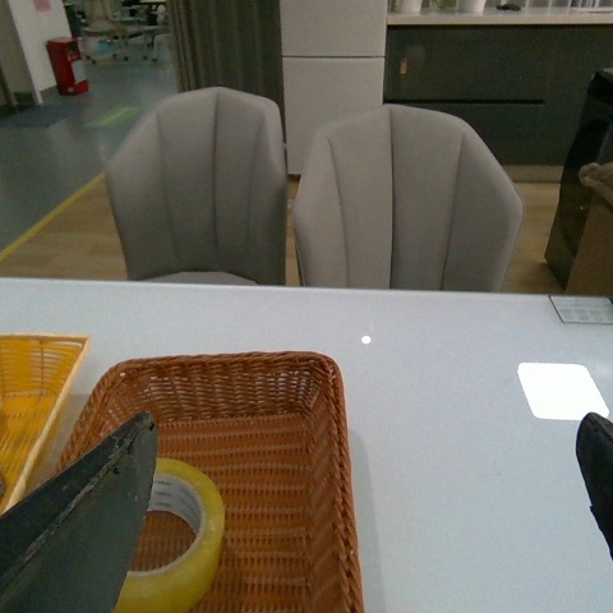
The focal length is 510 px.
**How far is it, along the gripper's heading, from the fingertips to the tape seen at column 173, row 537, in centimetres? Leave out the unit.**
20.0

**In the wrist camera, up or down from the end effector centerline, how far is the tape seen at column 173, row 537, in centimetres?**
31.0 down

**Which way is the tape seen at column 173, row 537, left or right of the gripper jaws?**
left

